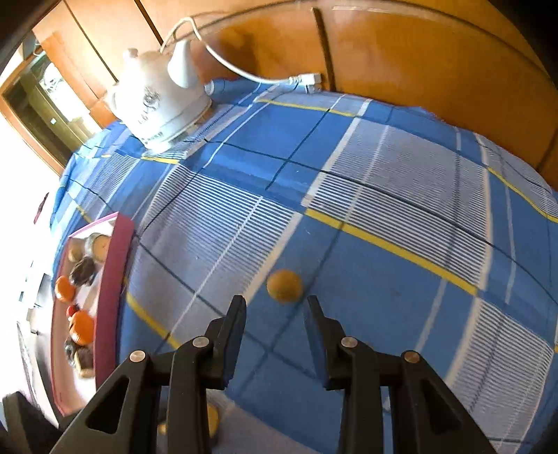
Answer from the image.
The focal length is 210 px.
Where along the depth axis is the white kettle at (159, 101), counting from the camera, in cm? 22.7 cm from the camera.
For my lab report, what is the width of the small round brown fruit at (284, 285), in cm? Maybe 2.5 cm.
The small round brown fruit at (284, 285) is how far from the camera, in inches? Roughly 5.5 in.
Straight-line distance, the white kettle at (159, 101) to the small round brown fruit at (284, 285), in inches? approx 12.0 in
